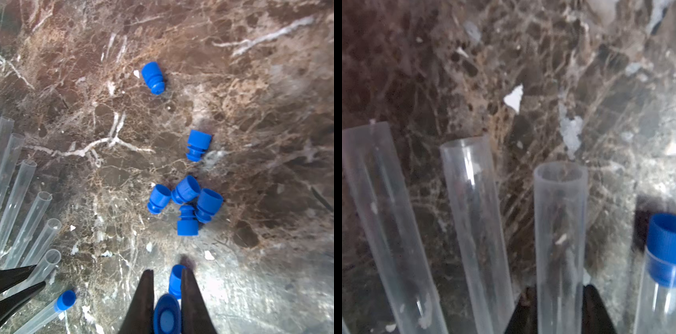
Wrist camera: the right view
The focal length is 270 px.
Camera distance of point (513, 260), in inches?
4.2 inches
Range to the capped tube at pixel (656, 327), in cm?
10.1 centimeters
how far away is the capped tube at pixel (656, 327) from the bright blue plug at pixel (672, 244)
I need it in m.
0.043 meters
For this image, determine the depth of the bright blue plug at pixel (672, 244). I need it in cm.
7.8 centimeters
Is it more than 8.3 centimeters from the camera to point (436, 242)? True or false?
True
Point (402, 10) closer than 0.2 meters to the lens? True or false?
True
